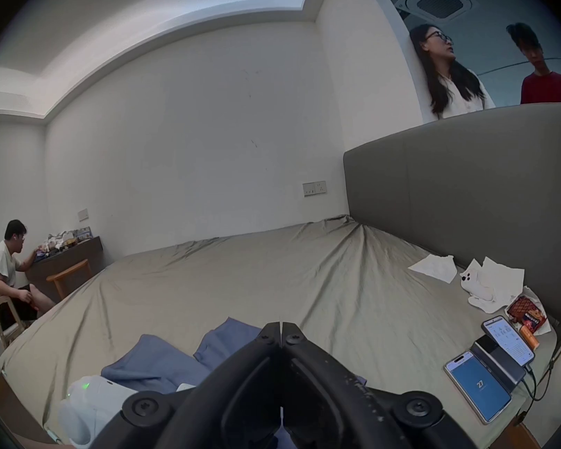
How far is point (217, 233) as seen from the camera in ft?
4.783

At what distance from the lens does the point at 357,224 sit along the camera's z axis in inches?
47.74

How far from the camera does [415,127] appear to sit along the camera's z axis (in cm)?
60.5

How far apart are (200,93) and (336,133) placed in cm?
110.4

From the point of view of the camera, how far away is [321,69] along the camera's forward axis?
50.33 inches

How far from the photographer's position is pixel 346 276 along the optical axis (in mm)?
612

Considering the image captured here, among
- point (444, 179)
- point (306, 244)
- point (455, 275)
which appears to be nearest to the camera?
point (455, 275)

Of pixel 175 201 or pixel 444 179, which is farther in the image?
pixel 175 201

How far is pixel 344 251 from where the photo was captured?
813mm

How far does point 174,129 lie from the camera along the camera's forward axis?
1.285 metres

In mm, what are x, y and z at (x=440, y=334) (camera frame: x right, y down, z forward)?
(338, 226, 279)

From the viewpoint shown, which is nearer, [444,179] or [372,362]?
[372,362]

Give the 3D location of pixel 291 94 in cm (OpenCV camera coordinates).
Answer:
(7.5, -99.5, 131.1)

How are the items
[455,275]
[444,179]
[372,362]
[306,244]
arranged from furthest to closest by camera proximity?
[306,244], [444,179], [455,275], [372,362]

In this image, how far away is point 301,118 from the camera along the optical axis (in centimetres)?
135.2

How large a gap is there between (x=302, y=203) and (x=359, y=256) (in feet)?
2.620

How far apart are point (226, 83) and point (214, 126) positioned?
0.376 meters

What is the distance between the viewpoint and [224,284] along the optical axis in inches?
27.76

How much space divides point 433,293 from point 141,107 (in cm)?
214.2

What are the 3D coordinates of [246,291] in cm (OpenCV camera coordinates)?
(-11.4, 22.2, 62.7)

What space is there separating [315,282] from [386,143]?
0.719 m

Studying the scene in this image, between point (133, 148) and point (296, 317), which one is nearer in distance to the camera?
point (296, 317)

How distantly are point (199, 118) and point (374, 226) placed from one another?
144.7cm
